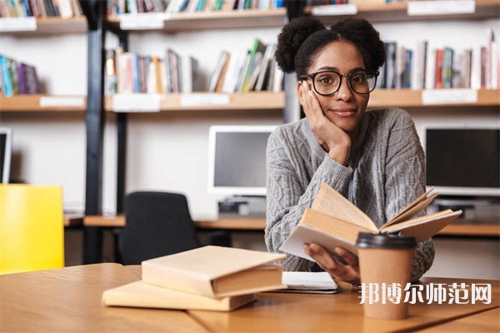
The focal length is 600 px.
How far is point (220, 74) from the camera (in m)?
3.150
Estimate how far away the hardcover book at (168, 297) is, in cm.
92.5
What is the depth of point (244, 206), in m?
3.037
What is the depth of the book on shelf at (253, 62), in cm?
308.0
